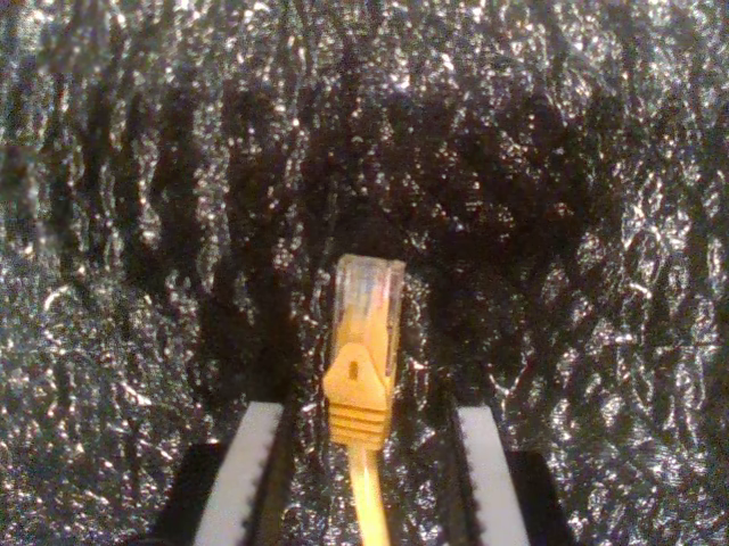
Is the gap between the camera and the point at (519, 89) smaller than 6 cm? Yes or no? No
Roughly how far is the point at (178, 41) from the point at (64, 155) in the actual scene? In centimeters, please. 2.8 cm
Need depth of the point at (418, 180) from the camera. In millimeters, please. 129 mm
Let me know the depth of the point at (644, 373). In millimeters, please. 155 mm
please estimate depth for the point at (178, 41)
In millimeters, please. 116 mm
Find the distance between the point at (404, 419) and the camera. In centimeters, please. 15.2 cm
